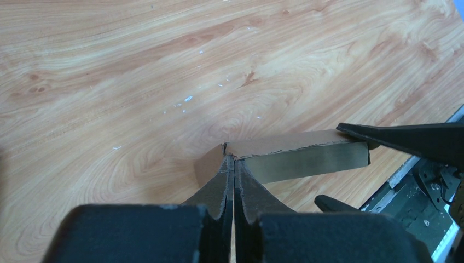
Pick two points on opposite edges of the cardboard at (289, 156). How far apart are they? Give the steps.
Physical size ≈ 14.8 cm
Edge pixels: (194, 169), (368, 146)
Size in the image = √((368 − 194)² + (169 − 146)²) = 176 px
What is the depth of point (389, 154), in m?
0.33
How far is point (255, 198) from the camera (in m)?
0.09
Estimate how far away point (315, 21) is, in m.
0.32
